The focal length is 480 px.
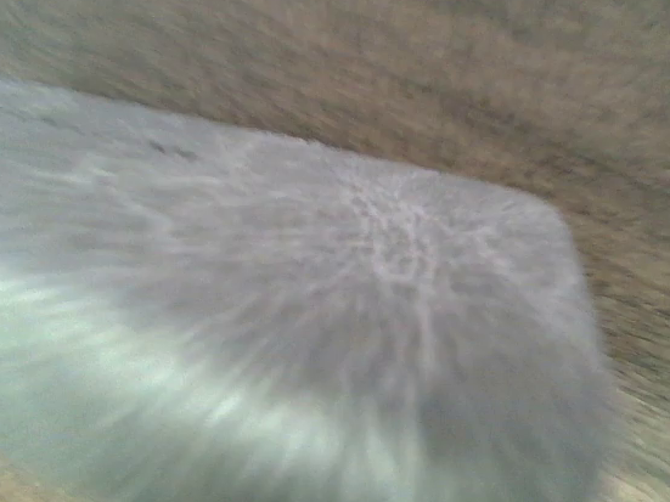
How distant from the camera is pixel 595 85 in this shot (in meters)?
0.088

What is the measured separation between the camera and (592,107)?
0.089m

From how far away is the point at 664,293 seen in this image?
88mm

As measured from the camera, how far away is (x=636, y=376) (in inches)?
3.62

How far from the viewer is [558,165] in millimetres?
92

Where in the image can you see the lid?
[326, 351]

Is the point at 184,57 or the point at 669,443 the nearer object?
the point at 669,443

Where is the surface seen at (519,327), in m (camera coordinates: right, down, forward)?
(0.038, 0.016, 0.096)

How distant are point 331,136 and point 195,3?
0.160 feet

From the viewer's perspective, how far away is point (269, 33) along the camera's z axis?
110mm

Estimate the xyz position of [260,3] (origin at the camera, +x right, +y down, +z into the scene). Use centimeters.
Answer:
(-1.7, -5.7, 11.0)

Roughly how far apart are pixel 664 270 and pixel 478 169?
4.0 centimetres

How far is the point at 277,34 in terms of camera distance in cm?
10.9

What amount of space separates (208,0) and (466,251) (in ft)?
0.279

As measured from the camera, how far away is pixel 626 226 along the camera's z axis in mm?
89

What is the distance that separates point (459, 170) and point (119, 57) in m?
0.093

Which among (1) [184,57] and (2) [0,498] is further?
(2) [0,498]
